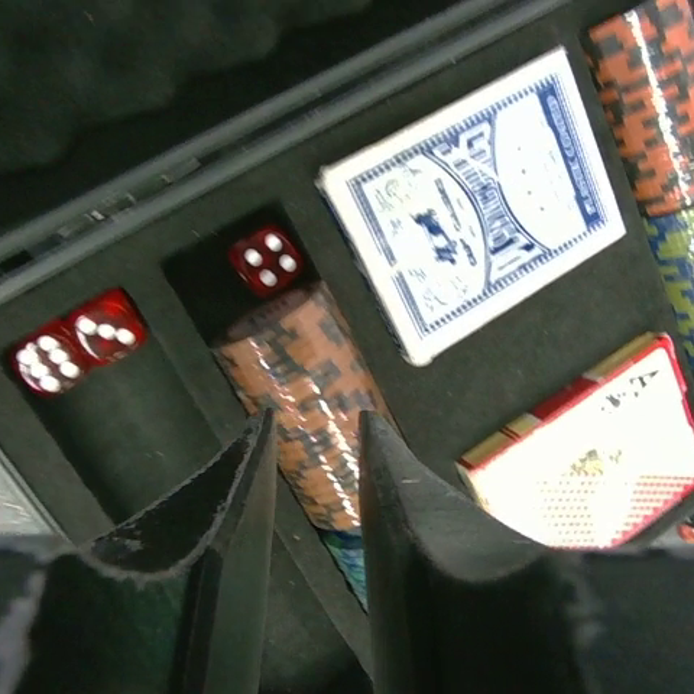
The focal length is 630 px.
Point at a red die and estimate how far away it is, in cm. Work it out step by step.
Position in the image: (266, 259)
Edge pixels: (251, 236), (284, 287)
Apparent span = sqrt((284 - 251)**2 + (287 - 236)**2) = 61 px
Real span ~ 1.8 cm
Depth = focal length * real span / apparent span = 630 * 1.8 / 61 = 18.6 cm
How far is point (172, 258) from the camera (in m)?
0.185
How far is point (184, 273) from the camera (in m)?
0.193
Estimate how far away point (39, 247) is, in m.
0.166
